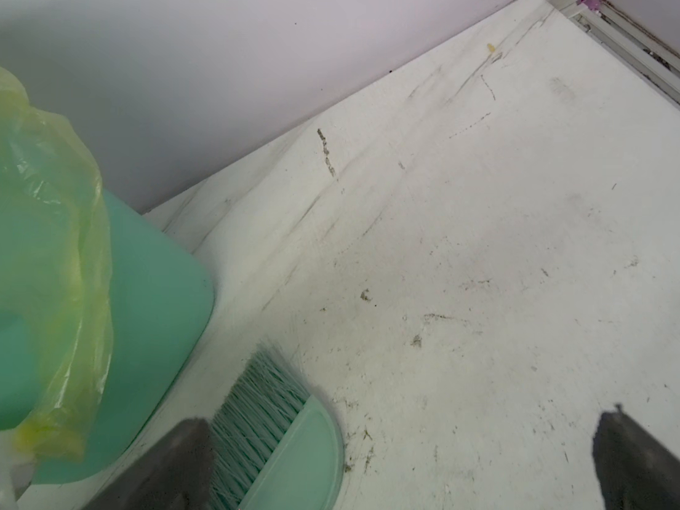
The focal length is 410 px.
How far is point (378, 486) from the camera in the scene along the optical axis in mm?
277

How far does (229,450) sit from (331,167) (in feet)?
0.782

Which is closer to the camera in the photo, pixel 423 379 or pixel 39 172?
pixel 39 172

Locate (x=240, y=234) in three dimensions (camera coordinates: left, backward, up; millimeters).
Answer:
(95, -432, 22)

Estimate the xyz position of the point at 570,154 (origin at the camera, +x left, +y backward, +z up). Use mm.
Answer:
(-186, -305, 76)

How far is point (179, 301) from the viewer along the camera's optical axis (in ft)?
1.197

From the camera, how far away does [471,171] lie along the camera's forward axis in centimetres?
34.1

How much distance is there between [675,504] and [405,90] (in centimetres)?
40.5

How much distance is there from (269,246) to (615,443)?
1.140 feet

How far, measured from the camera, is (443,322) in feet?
0.985

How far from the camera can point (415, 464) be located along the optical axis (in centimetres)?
27.2

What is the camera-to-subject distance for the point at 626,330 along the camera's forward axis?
243mm

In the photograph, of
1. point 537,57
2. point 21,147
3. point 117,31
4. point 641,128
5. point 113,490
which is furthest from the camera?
point 117,31

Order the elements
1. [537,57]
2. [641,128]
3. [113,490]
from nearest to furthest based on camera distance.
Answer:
[113,490] < [641,128] < [537,57]

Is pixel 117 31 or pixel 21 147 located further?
pixel 117 31

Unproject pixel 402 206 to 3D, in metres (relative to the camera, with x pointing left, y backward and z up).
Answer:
(-0.056, -0.358, 0.041)

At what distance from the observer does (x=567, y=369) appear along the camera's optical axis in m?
0.251

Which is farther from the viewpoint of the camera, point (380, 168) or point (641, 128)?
point (380, 168)

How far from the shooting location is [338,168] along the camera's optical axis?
412 mm

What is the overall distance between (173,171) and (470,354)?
39.7cm

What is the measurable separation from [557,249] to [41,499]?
44.6 cm

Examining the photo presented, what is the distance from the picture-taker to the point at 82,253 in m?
0.264

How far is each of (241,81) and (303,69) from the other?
6.7 cm
